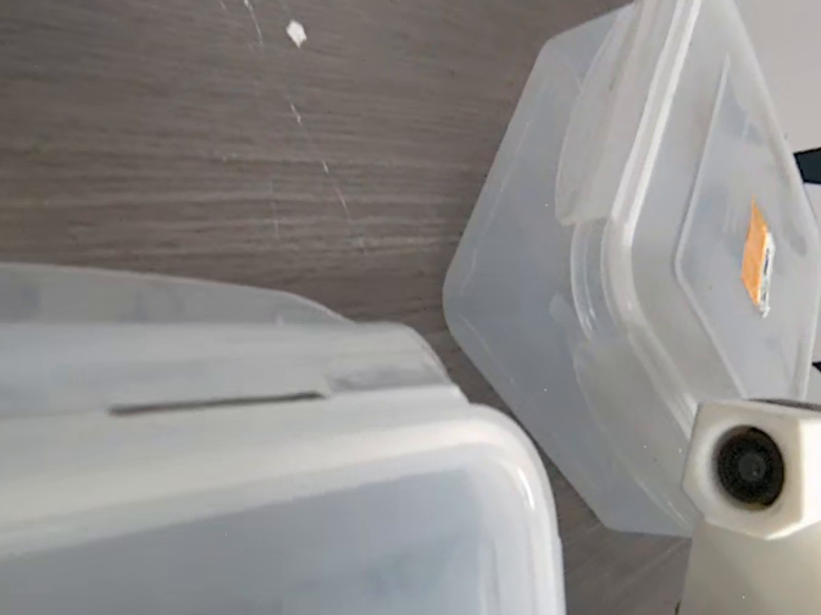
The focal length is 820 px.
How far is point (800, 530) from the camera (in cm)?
18.9
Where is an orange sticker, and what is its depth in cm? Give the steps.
Position in the image: (761, 233)
Opposite edges: (754, 305), (762, 212)
Apparent span = √((762 - 754)² + (305 - 212)²) = 93 px
True span ≈ 3.8 cm
Distance from the camera = focal length · true span / apparent span = 820 · 3.8 / 93 = 33.5 cm
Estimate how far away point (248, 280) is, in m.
0.24
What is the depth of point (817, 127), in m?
0.57
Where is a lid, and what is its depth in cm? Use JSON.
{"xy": [681, 197], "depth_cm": 27.7}
